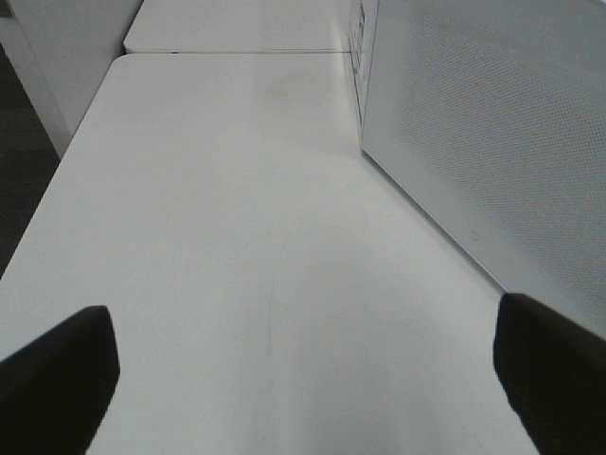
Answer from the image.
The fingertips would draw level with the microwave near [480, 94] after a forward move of 25.7 centimeters.
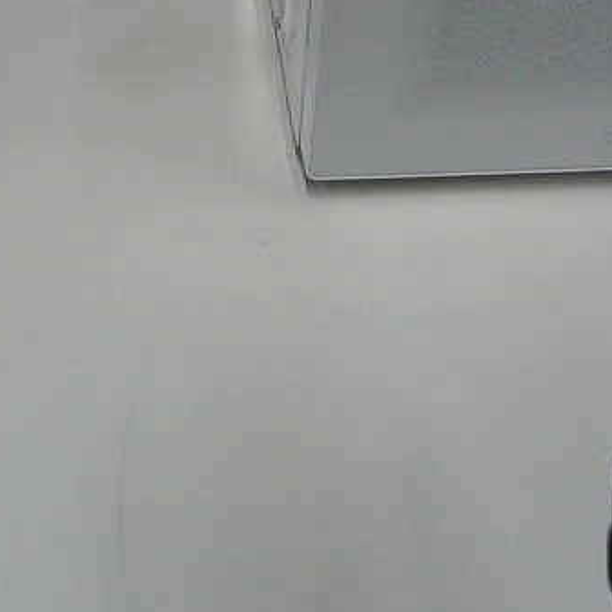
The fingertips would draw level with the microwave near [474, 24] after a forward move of 37.9 centimeters.
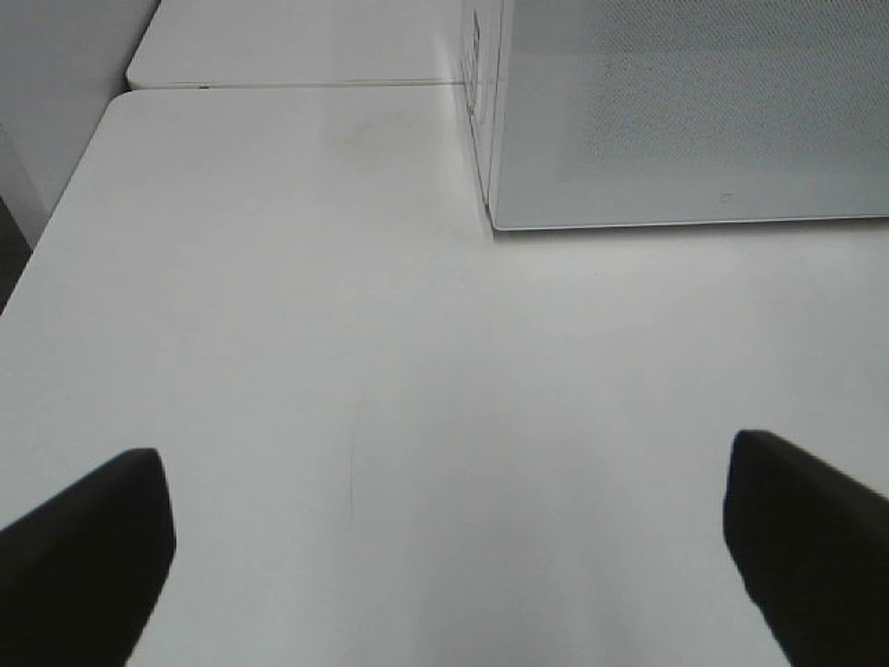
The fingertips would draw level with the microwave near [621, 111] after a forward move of 38.0 centimeters.
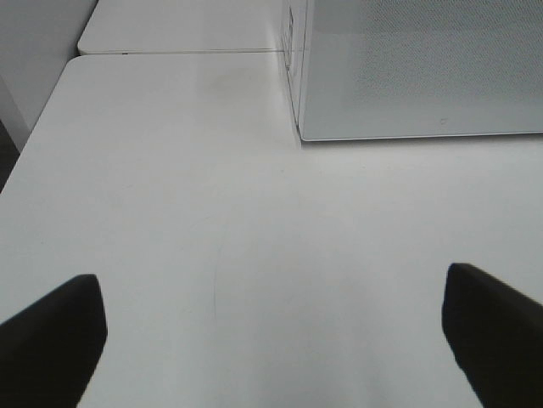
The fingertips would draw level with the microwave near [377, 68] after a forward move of 37.9 centimeters.
